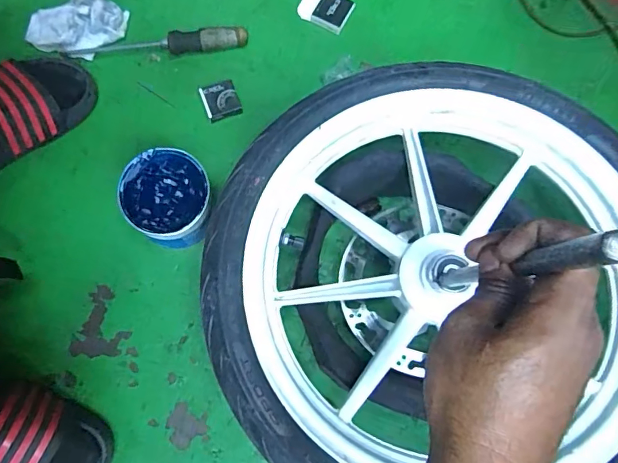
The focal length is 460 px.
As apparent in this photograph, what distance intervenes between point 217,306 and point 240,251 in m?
0.056

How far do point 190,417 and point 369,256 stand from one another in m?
0.287

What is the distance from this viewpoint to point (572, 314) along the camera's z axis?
22.0cm

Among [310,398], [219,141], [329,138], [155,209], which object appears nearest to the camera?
[310,398]

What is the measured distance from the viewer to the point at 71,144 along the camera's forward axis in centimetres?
58.8

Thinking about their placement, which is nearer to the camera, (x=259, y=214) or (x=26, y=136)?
(x=259, y=214)

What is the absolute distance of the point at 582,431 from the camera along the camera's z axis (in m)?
0.425

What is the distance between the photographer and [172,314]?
0.560 meters

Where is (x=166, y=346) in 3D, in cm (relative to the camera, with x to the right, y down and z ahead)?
(-17.7, 14.2, 54.9)

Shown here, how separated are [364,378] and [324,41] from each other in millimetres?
466

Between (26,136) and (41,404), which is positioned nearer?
(41,404)

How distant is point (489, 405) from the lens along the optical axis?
0.708 feet

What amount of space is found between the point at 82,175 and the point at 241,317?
0.332m

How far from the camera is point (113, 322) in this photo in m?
0.551

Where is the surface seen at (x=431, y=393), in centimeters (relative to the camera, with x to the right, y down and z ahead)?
(6.1, 8.1, 23.6)

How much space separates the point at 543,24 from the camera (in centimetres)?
68.8

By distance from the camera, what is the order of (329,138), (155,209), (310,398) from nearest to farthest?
(310,398) < (329,138) < (155,209)

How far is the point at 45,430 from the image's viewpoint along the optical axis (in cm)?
49.0

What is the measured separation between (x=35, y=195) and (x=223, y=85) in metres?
0.288

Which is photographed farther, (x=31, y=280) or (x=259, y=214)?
(x=31, y=280)

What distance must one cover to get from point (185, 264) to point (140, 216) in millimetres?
87

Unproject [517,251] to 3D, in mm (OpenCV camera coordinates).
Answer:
(109, 11, 253)

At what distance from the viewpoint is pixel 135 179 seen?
52.5 centimetres
